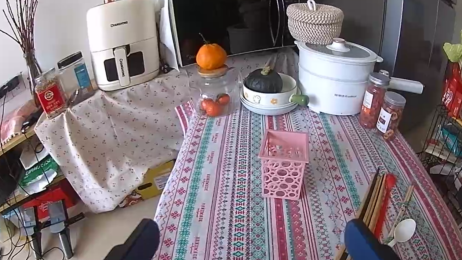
Question: Width of the pink perforated utensil basket located at <286, 159> please.
Answer: 68 mm

Question: Width of the squash located at <264, 80> please.
Answer: 98 mm

Question: What depth would a depth sensor at the camera report for the microwave located at <241, 15>?
Answer: 616 mm

Question: The pink perforated utensil basket located at <286, 159> — how long is it?
Answer: 118 mm

Question: From the camera's point of view, is the white pot located at <335, 71> or the white plastic spoon located at <404, 231> farther away?
Answer: the white pot

Question: how far the white plastic spoon located at <404, 231> from the white pot located at <335, 71>
Answer: 397 mm

